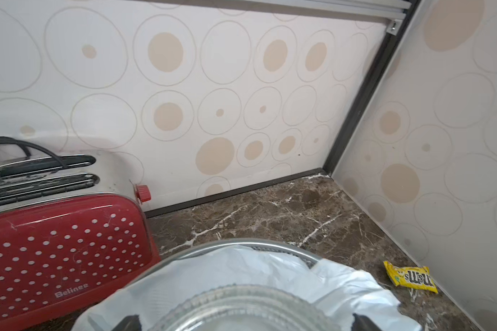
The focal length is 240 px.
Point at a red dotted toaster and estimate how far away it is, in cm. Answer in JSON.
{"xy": [36, 244], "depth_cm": 31.4}
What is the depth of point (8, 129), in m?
0.372
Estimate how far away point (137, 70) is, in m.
0.405
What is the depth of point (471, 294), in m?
0.564
